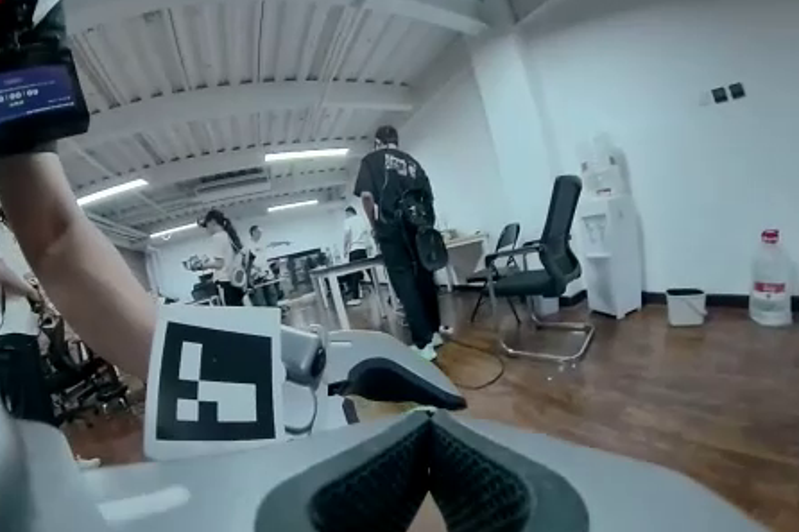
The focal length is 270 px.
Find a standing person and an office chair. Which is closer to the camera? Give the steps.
Standing person: pixel (396, 237), depth ≈ 168.3 cm
Office chair: pixel (545, 262), depth ≈ 124.8 cm
Compare the depths: 124.8 < 168.3
Closer: office chair
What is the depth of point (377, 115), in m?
3.615
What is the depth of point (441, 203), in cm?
328.7
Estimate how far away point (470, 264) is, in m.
3.264
